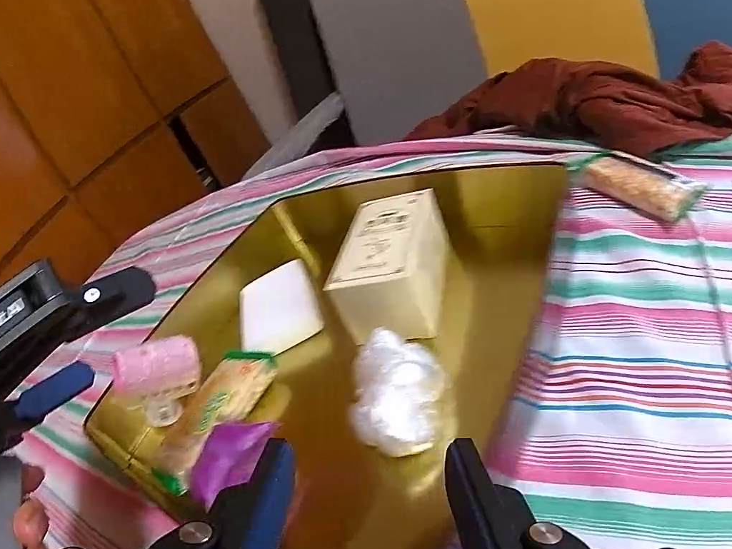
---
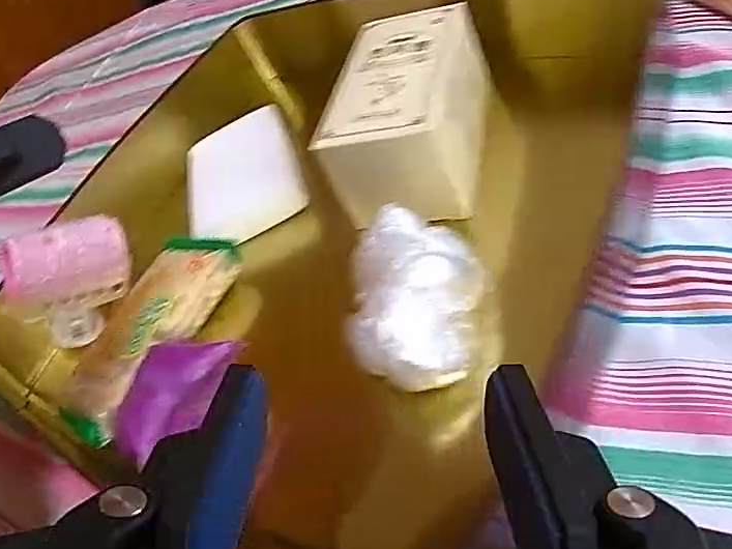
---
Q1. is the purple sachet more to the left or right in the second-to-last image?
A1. left

